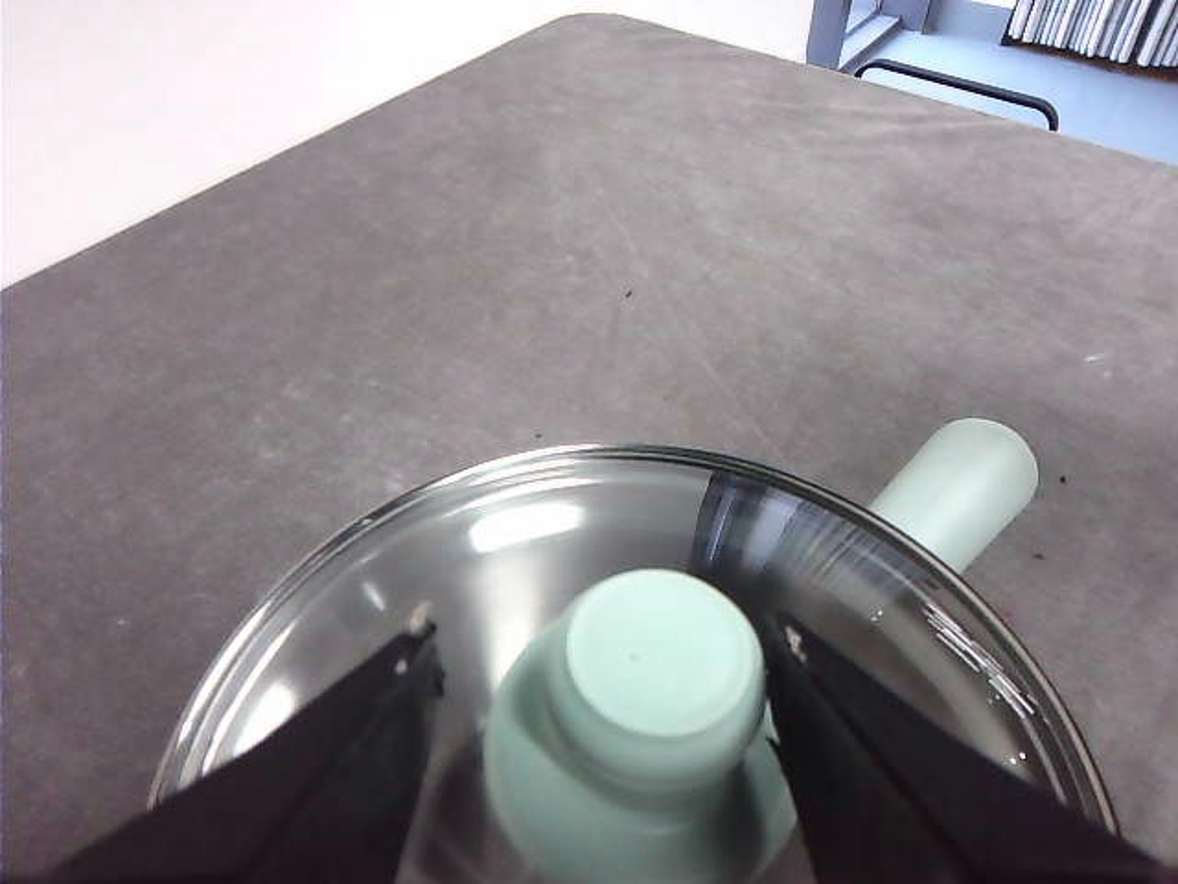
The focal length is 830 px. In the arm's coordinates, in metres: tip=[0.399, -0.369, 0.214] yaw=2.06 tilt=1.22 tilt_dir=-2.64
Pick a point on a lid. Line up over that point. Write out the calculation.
Lid: pixel (554, 553)
Going straight down, the gripper lands at: (609, 643)
Gap right in the picture ≈ -0.013 m
Gap up in the picture ≈ 0.052 m
Picture right, in the arm's axes = (cos(yaw), sin(yaw)) = (cos(2.06), sin(2.06)) = (-0.470, 0.883)
Picture up, in the arm's axes = (-sin(yaw), cos(yaw)) = (-0.883, -0.470)
Move = gap right * picture right + gap up * picture up = -0.013 * (-0.470, 0.883) + 0.052 * (-0.883, -0.470) = (-0.040, -0.036) m
Goal = tip + move = (0.399, -0.369) + (-0.040, -0.036) = (0.359, -0.405) m
Distance to move = sqrt((-0.040)^2 + (-0.036)^2) = 0.054 m
Lined up before the move (within 0.02 m)? 0.054 >= 0.02, so no
